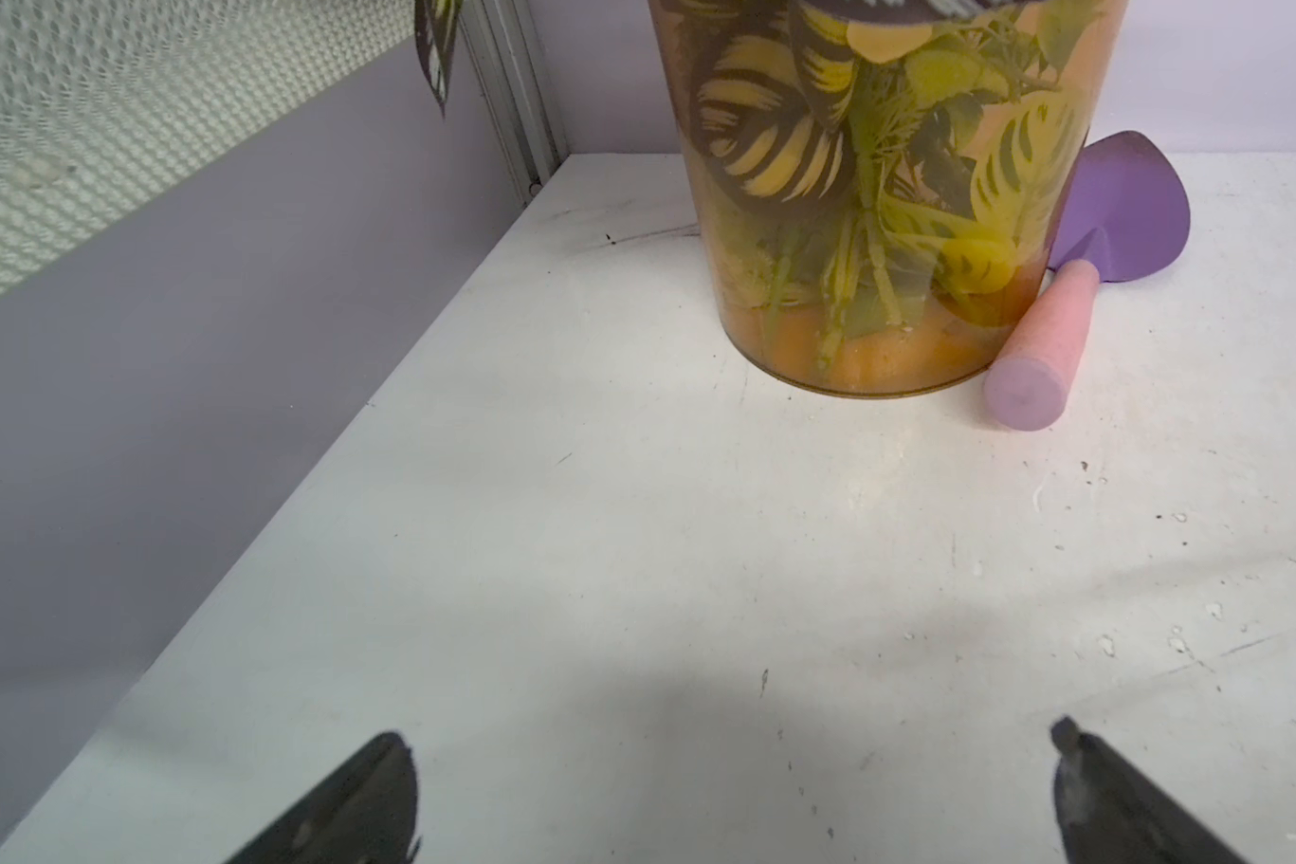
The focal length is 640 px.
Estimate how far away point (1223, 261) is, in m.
0.290
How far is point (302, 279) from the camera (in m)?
0.289
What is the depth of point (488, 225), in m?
0.407
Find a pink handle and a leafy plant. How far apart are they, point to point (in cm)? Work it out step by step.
Pink handle: pixel (1045, 339), depth ≈ 22.3 cm
Leafy plant: pixel (871, 174), depth ≈ 20.3 cm
Gap across the image ≈ 8.0 cm
Depth gap = 22.3 - 20.3 = 2.0 cm
Total distance = sqrt(gap across the image^2 + depth gap^2) = sqrt(8.0^2 + 2.0^2) = 8.2 cm
